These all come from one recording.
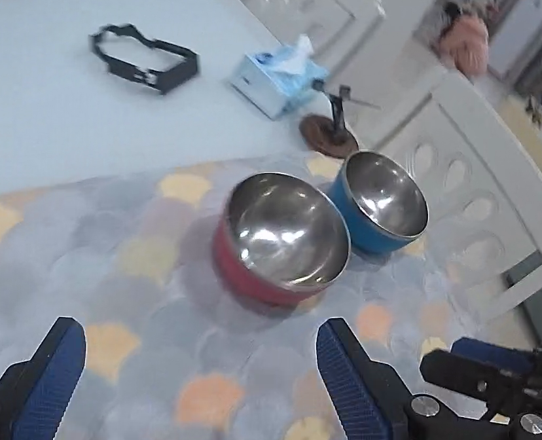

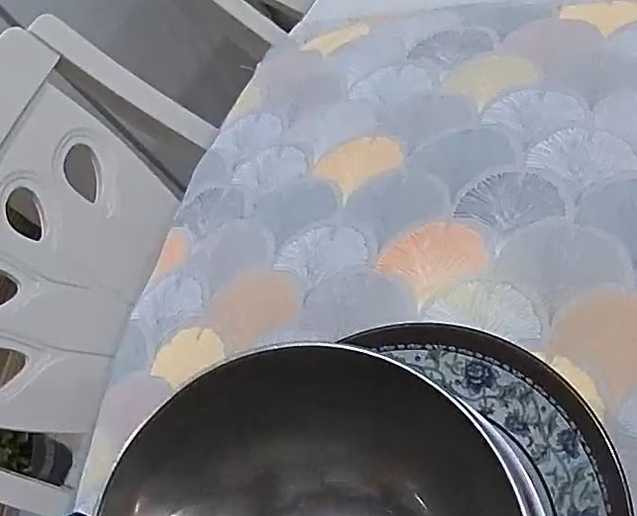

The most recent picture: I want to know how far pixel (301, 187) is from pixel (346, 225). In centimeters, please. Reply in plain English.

My estimate is 4.9 cm.

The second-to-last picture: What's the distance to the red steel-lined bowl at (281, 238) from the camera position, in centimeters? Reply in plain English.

38.1 cm, roughly.

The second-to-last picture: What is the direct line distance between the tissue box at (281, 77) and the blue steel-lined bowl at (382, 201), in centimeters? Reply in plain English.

Straight line: 21.2 cm.

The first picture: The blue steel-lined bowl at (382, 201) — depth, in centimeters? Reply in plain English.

It's about 46.6 cm away.

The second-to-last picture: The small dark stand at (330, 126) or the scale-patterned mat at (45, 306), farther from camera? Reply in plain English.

The small dark stand is further away.

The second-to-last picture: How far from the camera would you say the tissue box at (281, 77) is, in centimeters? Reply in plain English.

It's about 52.0 cm away.

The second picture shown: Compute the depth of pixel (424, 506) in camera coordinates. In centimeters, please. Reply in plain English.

Approximately 13.1 cm.

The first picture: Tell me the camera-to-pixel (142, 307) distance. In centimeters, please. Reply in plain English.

Its depth is about 30.5 cm.

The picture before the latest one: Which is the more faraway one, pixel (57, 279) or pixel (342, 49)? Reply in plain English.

It's pixel (342, 49).

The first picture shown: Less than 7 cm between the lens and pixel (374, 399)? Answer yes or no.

no

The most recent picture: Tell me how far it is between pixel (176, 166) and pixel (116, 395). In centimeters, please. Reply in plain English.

About 27.3 cm, straight-line.

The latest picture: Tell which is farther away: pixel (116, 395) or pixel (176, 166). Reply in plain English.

Pixel (176, 166) is more distant.

